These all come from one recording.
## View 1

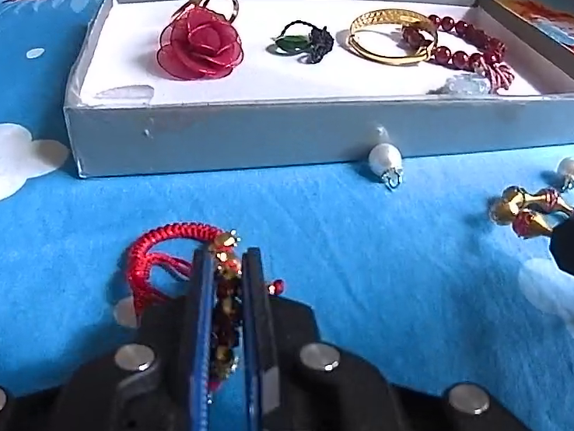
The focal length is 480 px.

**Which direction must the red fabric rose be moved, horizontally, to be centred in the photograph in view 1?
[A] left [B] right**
B

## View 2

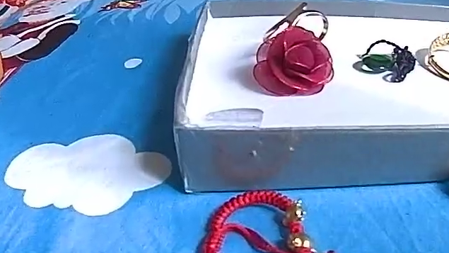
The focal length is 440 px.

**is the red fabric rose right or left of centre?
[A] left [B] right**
B

